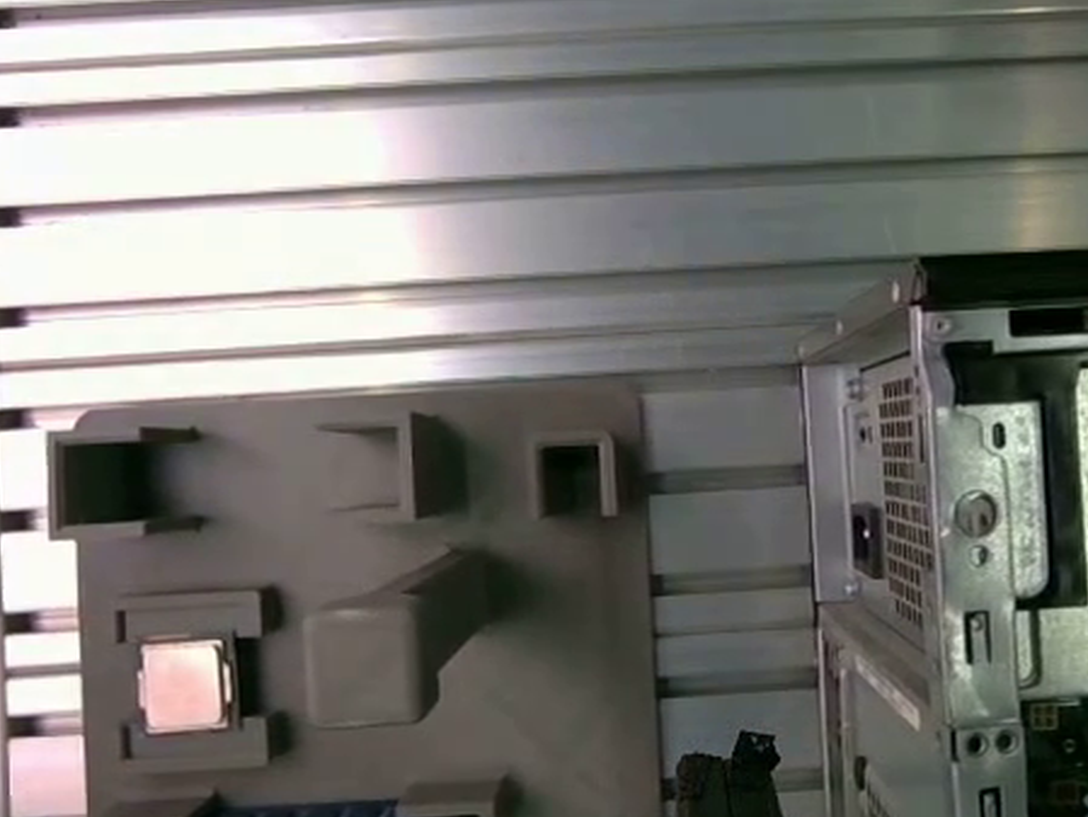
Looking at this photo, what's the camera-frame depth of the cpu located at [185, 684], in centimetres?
35.3
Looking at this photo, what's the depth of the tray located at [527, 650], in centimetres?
37.0
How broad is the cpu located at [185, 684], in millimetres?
35
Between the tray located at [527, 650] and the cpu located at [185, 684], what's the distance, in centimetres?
12.6
